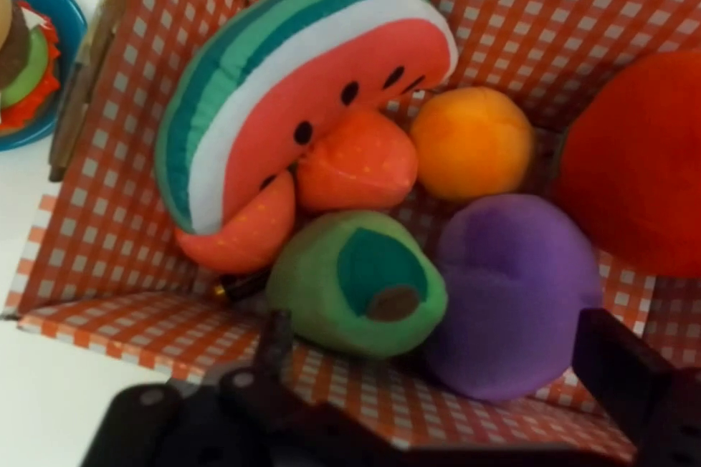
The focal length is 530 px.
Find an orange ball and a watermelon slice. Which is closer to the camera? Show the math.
Orange ball: pixel (471, 144), depth ~ 21.5 cm
Watermelon slice: pixel (299, 107), depth ~ 16.7 cm
Depths: 16.7 < 21.5
Closer to the camera: watermelon slice
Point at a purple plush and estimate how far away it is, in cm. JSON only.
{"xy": [514, 309], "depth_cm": 18.3}
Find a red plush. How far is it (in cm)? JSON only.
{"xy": [671, 165], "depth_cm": 17.0}
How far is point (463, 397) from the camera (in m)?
0.201
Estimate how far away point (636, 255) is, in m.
0.189
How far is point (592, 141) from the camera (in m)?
0.192
